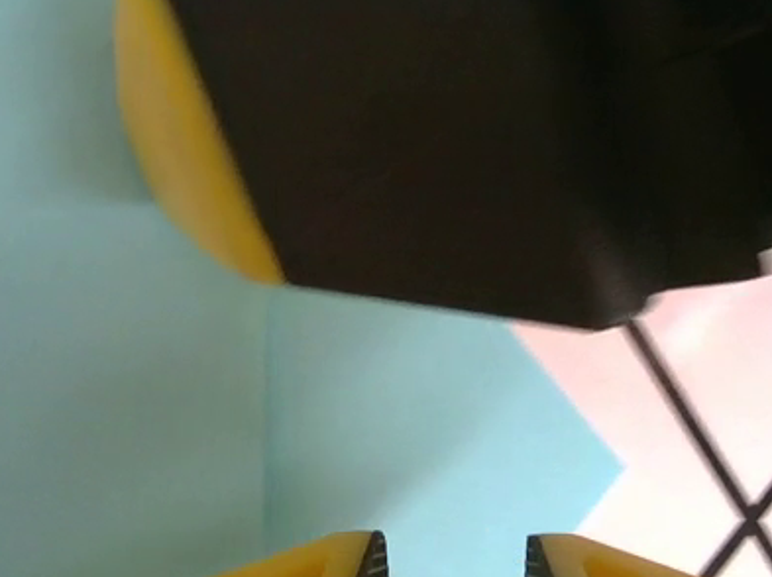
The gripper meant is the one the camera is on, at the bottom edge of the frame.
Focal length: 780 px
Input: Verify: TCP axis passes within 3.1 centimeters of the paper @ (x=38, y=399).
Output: No.
